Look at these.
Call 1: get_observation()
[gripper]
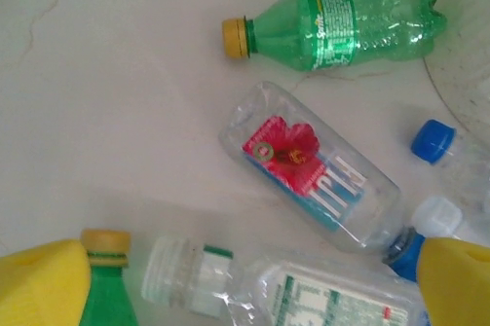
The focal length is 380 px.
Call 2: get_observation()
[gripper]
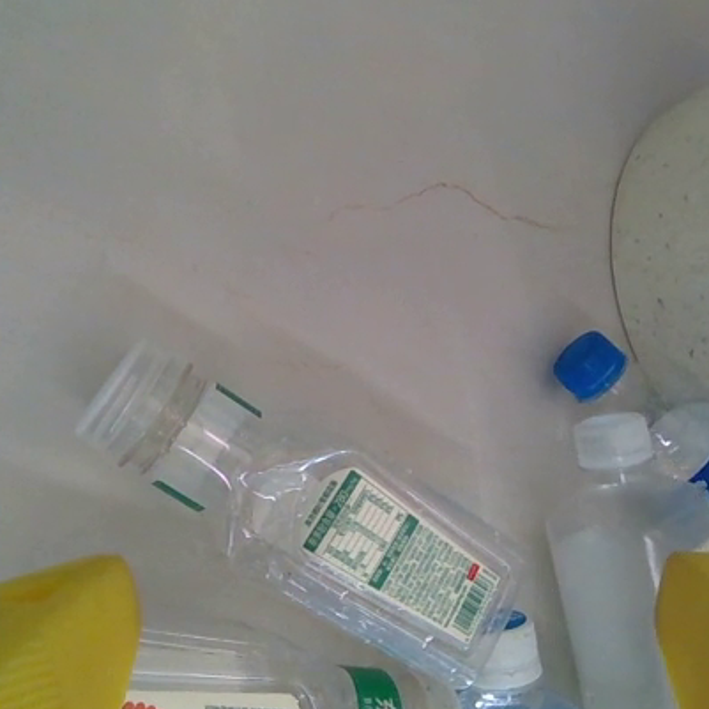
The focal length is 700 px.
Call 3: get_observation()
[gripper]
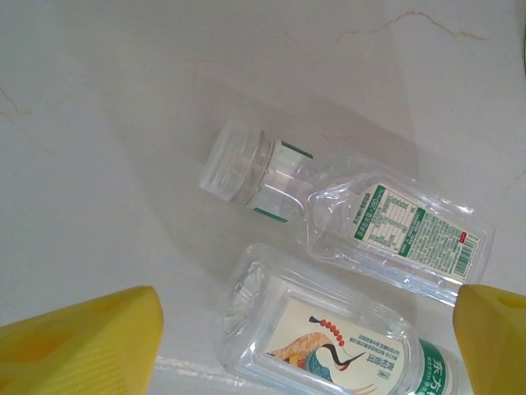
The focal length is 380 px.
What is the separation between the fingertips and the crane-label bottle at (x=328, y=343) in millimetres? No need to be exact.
94
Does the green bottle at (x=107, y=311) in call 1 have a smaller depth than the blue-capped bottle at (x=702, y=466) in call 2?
yes
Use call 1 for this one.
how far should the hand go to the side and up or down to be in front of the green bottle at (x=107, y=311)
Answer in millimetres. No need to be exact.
left: 80, then down: 119
